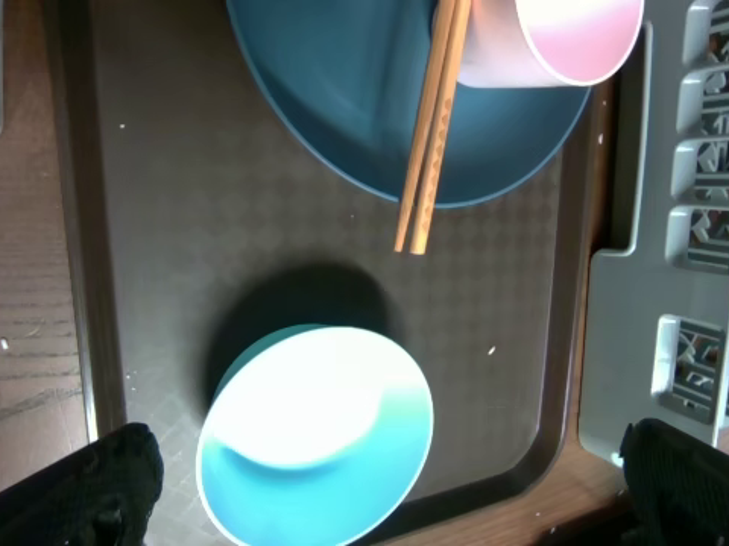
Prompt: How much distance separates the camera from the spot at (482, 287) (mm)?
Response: approx. 319 millimetres

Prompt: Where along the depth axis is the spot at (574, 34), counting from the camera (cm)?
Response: approx. 23.3 centimetres

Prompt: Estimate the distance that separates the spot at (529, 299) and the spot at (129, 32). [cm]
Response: approx. 27.6 centimetres

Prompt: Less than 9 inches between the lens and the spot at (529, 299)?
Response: no

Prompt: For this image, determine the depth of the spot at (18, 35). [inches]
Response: approx. 8.0 inches

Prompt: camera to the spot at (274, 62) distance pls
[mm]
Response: approx. 235 millimetres

